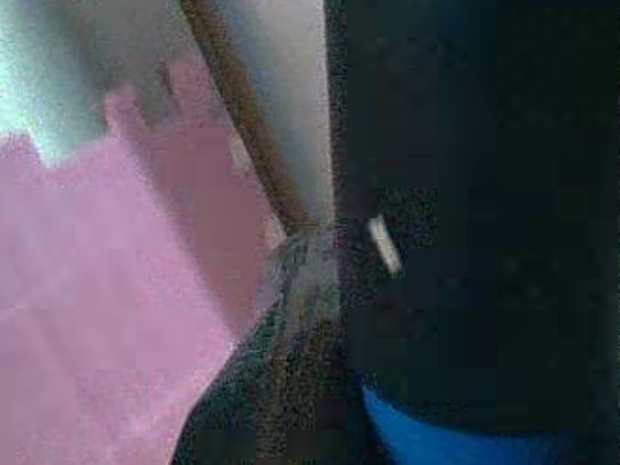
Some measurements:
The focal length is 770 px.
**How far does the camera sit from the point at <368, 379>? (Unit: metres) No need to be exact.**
0.06

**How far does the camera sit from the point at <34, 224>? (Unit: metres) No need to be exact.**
0.68

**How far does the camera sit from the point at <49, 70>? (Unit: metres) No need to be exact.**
0.71

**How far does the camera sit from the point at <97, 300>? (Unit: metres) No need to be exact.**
0.71

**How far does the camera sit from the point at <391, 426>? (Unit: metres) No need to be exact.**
0.06

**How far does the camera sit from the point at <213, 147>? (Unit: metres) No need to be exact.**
0.84

